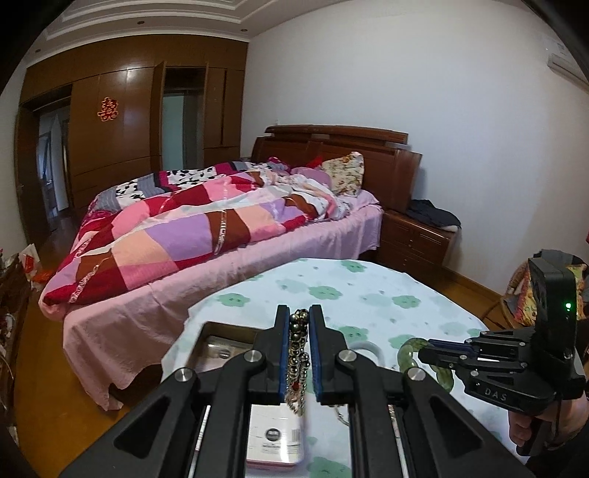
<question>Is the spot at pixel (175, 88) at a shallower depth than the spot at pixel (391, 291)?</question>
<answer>no</answer>
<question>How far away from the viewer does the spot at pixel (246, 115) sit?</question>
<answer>2.96m</answer>
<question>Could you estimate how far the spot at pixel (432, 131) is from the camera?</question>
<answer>1.34m</answer>
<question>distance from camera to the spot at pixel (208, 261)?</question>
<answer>0.82m</answer>
